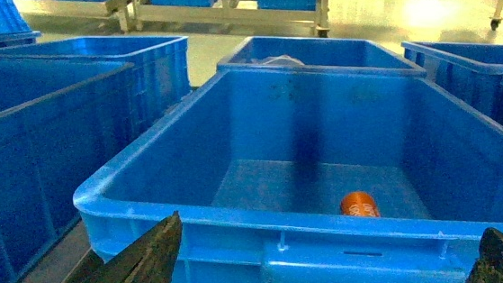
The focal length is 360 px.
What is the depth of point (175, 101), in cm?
93.4
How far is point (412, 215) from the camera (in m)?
0.48
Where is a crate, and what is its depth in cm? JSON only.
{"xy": [256, 178], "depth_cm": 56.1}
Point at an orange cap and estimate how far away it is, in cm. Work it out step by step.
Location: (357, 204)
Endpoints: (341, 202), (376, 204)
Size in pixels = sqrt((376 - 341)^2 + (204 - 202)^2) = 35 px
Physical size ≈ 4.3 cm
Distance from the camera = focal length * physical size / size in pixels = 360 * 4.3 / 35 = 44.2 cm
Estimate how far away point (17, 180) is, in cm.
35.0
